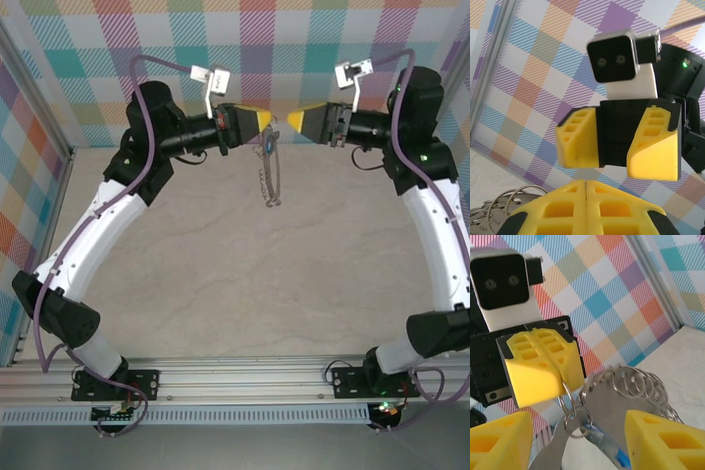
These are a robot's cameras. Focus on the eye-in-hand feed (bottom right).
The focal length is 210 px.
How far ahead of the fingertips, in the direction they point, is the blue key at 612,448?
2.1 cm
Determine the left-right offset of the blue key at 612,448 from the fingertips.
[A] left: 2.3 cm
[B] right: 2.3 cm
[B] right: 2.3 cm
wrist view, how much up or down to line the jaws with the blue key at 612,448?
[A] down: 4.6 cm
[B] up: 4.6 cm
[A] down: 4.6 cm
